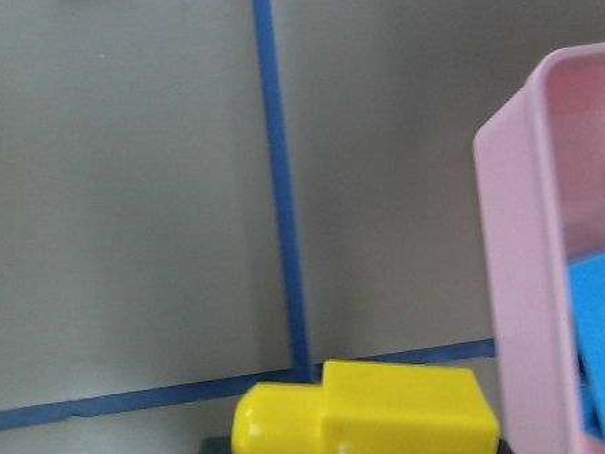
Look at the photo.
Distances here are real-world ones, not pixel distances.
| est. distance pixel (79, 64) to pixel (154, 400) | 7 inches. |
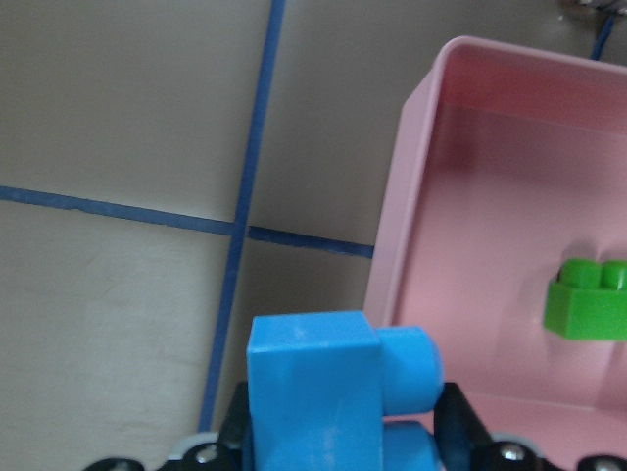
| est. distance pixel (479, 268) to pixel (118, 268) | 11 inches. |
